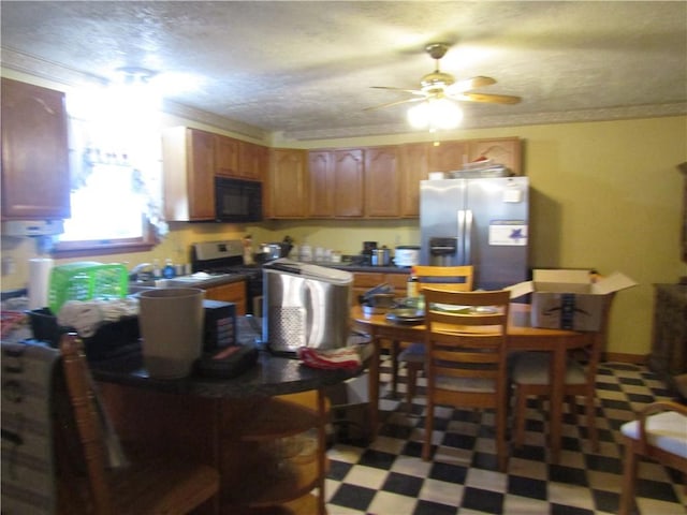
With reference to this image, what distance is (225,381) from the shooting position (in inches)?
49.6

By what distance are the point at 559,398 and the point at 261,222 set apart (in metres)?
3.78

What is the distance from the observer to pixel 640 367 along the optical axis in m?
4.18

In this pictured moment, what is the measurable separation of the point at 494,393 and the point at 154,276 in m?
2.77

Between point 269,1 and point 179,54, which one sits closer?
point 269,1

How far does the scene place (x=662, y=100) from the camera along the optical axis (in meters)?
3.91

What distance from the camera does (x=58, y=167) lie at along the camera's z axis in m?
2.74

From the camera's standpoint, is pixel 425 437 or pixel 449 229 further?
pixel 449 229

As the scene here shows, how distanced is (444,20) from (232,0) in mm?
1033

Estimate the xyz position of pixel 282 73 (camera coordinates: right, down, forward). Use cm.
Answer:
(-42, -126, 308)

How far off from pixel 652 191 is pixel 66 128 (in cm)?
482

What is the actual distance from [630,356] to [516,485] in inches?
109

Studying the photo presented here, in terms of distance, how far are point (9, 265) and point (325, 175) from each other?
10.1 feet

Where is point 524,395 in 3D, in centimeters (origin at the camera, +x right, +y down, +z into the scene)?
(101, 77, 251)

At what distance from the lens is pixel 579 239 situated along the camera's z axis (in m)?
4.43

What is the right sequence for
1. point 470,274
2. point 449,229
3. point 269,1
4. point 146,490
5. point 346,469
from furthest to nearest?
point 449,229 → point 470,274 → point 346,469 → point 269,1 → point 146,490

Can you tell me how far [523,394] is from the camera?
2.50 meters

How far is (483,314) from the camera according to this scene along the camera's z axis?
2.47m

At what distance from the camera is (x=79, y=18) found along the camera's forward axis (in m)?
2.23

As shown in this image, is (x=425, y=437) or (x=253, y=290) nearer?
(x=425, y=437)

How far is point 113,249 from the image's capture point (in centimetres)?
351

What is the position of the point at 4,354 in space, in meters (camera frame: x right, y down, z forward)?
(-0.79, 0.23, 1.05)

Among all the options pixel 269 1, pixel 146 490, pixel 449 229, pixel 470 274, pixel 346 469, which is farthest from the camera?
pixel 449 229
